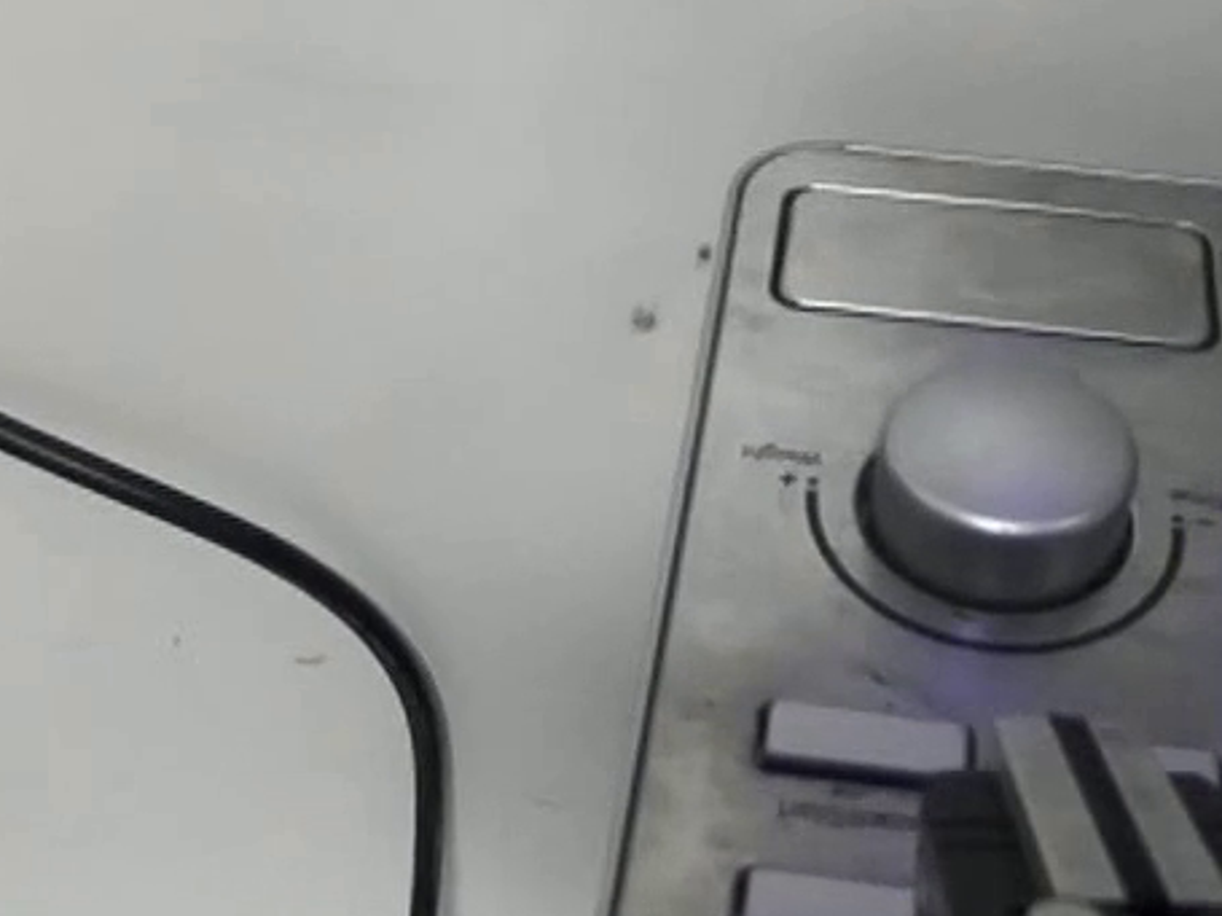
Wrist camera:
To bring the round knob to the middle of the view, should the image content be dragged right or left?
left
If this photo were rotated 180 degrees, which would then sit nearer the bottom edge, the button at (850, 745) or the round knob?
the round knob
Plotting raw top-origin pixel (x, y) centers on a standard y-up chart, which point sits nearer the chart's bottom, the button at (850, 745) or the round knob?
the round knob
